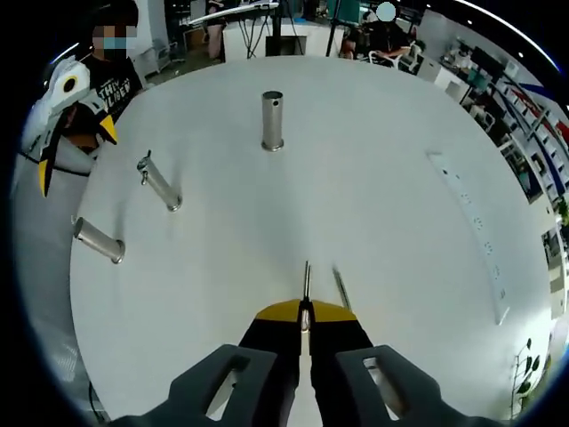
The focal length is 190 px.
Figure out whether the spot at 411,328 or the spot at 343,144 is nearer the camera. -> I'd say the spot at 411,328.
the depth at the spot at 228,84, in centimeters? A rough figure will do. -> Roughly 28 cm from the viewpoint.
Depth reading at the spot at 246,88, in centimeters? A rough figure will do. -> Approximately 27 cm.
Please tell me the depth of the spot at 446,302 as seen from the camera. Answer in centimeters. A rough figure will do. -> It's 13 cm away.
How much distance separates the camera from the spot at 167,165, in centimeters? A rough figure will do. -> Its depth is about 18 cm.
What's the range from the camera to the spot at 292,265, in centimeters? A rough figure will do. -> Its depth is about 14 cm.
